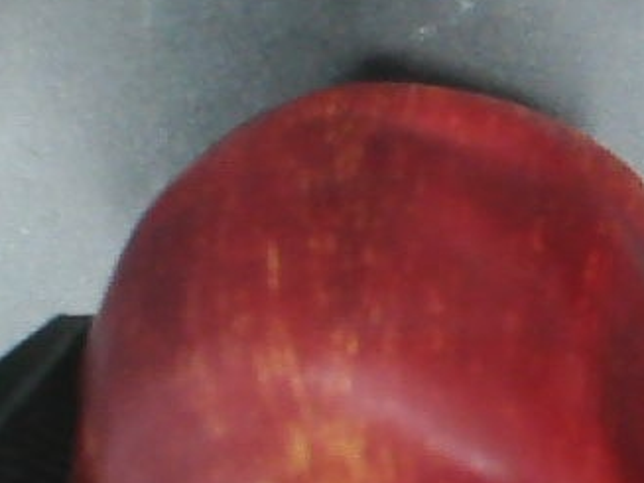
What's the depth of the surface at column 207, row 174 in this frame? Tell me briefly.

From the viewpoint of this photo, the surface at column 207, row 174 is 10.5 centimeters away.

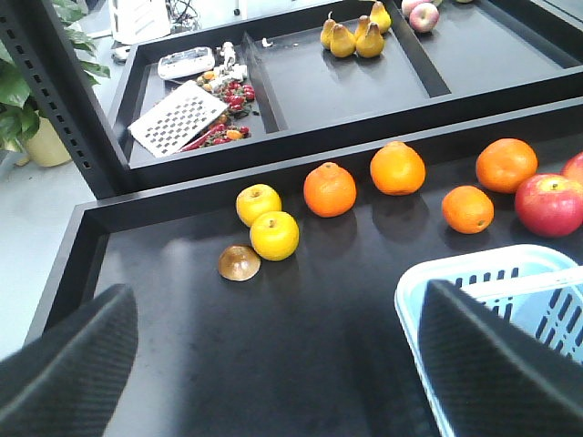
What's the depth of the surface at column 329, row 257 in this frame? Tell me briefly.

From the viewpoint of this photo, the surface at column 329, row 257 is 73.5 centimeters away.

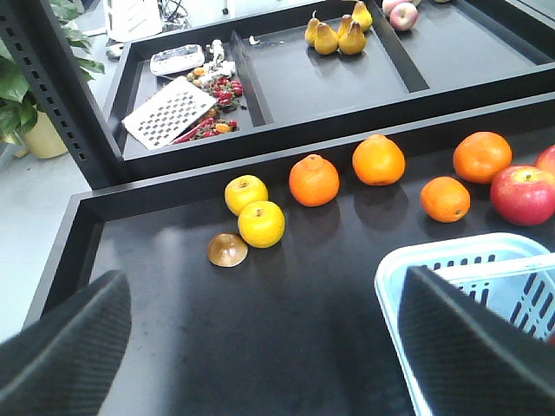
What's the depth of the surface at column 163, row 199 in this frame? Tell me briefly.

From the viewpoint of this photo, the surface at column 163, row 199 is 85.7 centimeters away.

